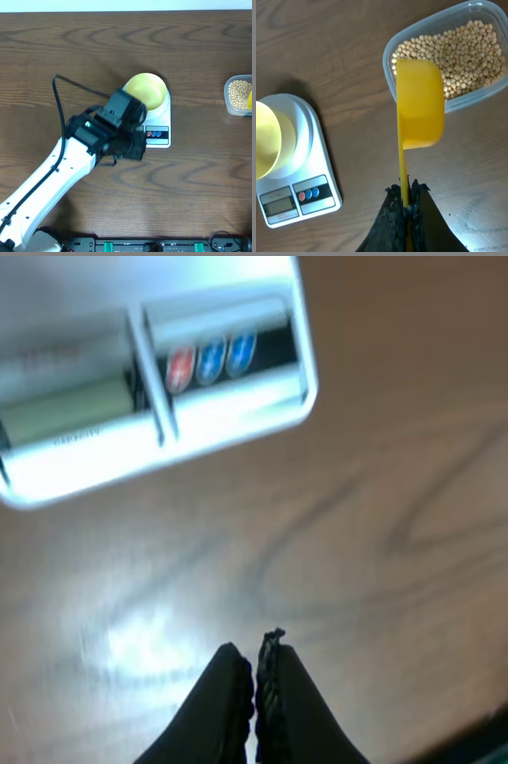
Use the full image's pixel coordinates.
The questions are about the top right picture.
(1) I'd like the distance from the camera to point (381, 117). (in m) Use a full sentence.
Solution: In camera coordinates, point (381, 117) has a depth of 0.371m.
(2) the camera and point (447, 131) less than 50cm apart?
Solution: Yes
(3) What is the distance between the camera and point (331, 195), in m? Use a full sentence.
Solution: The range from the camera to point (331, 195) is 0.374m.
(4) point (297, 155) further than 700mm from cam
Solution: No
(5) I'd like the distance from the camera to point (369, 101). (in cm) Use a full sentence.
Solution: From where the picture was taken, point (369, 101) is about 38.1cm away.
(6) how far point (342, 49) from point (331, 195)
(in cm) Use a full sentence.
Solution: The segment joining point (342, 49) and point (331, 195) has a length of 24.8cm.
